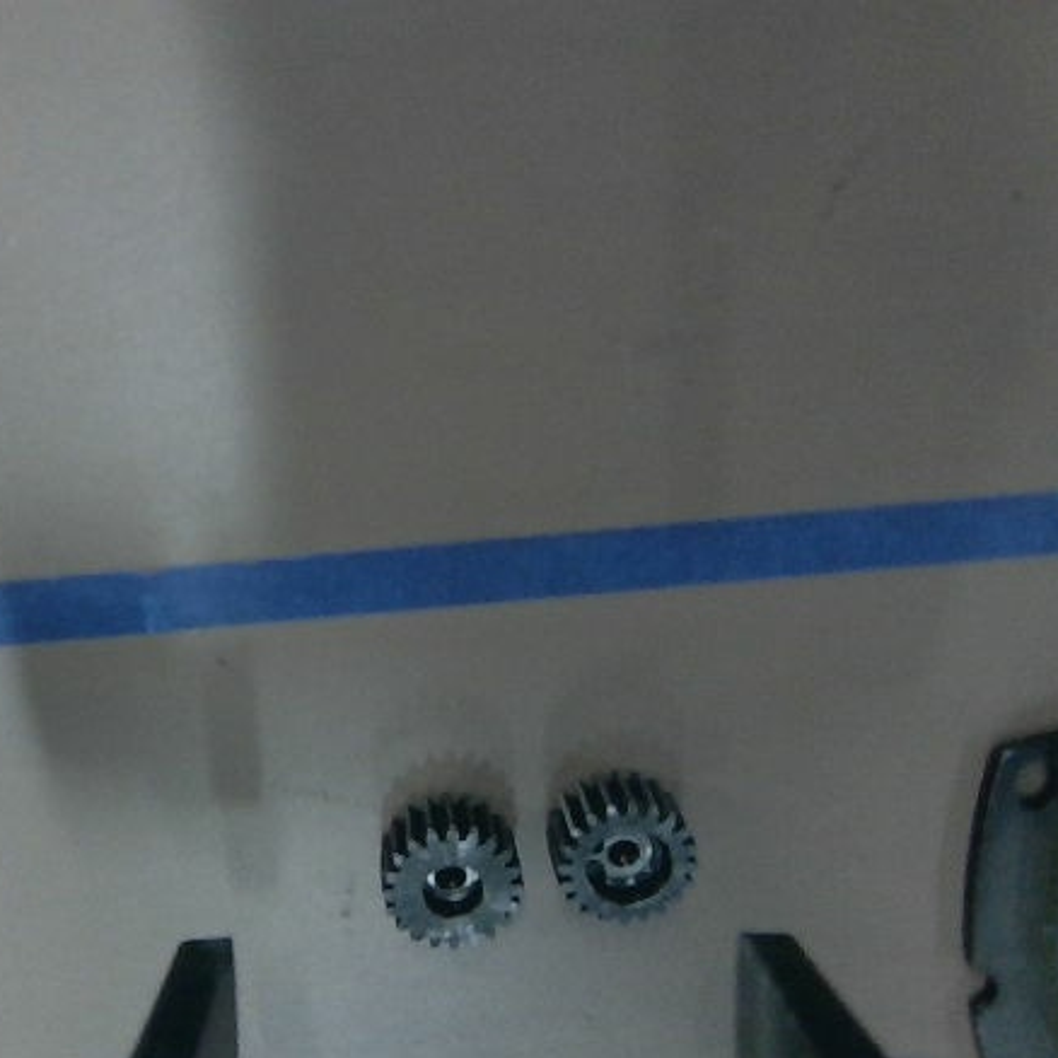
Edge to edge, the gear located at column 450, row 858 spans 0.8 inches.
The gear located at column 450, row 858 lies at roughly 6.7 inches from the camera.
